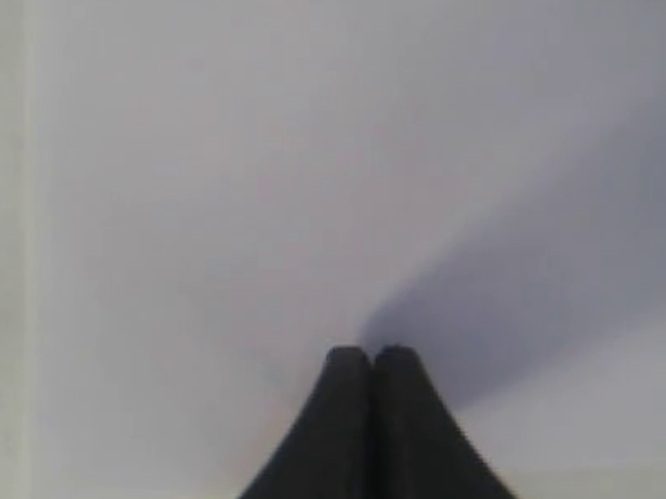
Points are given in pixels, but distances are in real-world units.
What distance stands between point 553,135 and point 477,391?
4.3 cm

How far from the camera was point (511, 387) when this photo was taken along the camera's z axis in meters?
0.135

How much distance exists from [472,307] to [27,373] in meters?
0.067

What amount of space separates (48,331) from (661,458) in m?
0.105

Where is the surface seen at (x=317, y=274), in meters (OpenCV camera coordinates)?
(-0.002, 0.004, 0.123)

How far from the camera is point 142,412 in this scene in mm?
124

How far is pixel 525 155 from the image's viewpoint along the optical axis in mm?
124

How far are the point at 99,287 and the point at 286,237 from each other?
0.027 m

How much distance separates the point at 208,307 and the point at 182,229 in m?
0.013

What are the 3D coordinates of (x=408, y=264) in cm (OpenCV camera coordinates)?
(1.2, 0.2, 12.6)

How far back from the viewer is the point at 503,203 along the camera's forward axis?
0.126 metres

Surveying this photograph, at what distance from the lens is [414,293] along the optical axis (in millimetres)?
127

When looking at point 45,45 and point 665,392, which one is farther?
point 665,392

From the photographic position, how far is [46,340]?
118 mm

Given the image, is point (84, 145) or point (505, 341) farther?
point (505, 341)

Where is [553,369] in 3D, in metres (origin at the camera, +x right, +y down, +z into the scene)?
(0.037, 0.020, 0.136)

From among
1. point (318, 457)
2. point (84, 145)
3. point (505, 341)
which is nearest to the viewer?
point (318, 457)

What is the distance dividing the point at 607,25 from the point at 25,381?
10.0cm

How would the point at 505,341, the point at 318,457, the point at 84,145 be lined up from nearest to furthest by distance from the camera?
the point at 318,457 → the point at 84,145 → the point at 505,341

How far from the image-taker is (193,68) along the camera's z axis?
11.1 cm

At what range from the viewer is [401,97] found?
118 mm

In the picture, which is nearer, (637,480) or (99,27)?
(99,27)

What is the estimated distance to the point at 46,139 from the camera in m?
0.110
